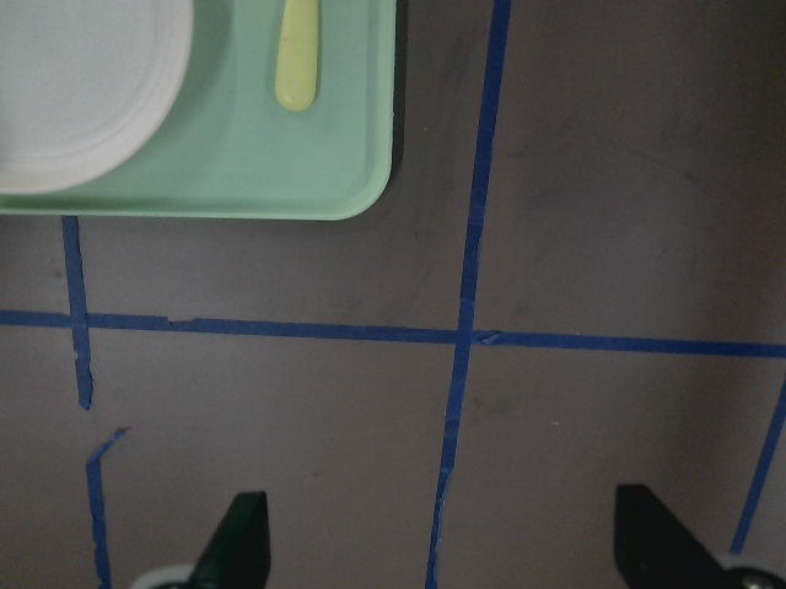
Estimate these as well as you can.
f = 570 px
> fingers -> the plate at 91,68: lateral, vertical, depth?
left: 7.0 in / up: 6.5 in / forward: 6.4 in
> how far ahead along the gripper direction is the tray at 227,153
7.0 in
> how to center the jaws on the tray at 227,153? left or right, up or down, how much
left: 4.3 in / up: 4.8 in
